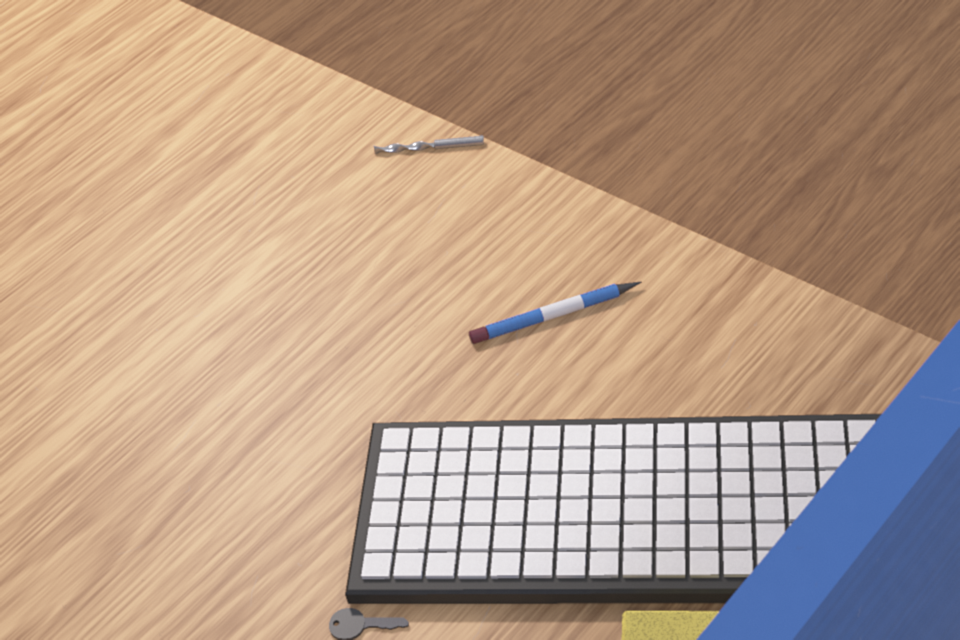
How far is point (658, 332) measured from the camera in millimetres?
1103

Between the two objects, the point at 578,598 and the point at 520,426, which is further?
the point at 520,426

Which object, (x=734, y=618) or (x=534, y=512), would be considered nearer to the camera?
(x=734, y=618)

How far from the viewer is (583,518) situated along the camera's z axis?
985 mm

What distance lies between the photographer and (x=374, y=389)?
109.9 cm

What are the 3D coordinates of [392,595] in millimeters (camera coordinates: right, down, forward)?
(-51, 160, 972)

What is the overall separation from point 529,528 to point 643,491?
7.1 cm

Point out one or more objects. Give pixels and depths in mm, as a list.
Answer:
- pen (549, 312): 1116 mm
- keyboard (584, 506): 991 mm

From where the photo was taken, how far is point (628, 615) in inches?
35.79

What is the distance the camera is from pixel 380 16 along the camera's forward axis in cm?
275.2

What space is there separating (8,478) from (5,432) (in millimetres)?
41

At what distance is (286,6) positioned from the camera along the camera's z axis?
9.201 ft

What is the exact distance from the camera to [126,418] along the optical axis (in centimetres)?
110.8

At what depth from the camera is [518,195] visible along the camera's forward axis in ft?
3.977

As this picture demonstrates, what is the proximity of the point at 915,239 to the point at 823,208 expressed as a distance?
0.135 metres

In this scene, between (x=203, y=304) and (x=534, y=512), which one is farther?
(x=203, y=304)

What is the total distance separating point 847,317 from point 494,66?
159.6 centimetres

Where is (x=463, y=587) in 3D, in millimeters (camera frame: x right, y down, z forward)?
(-9, 154, 965)
